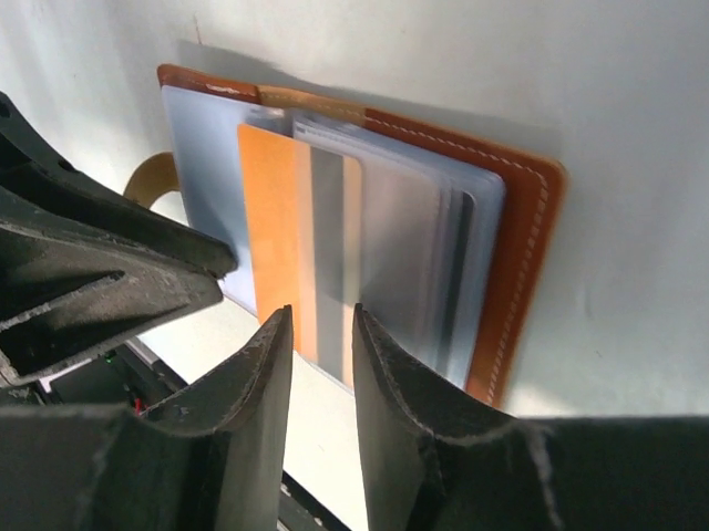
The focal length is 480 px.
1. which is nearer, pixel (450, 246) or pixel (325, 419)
Pixel (450, 246) is closest.
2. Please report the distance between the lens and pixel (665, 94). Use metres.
Around 0.087 m.
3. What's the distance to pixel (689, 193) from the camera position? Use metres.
0.090 m or so.
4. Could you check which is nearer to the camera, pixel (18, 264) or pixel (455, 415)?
Pixel (455, 415) is closest.
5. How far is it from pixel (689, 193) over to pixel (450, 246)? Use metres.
About 0.046 m.
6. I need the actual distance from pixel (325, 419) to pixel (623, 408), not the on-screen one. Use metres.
They're about 0.138 m apart.
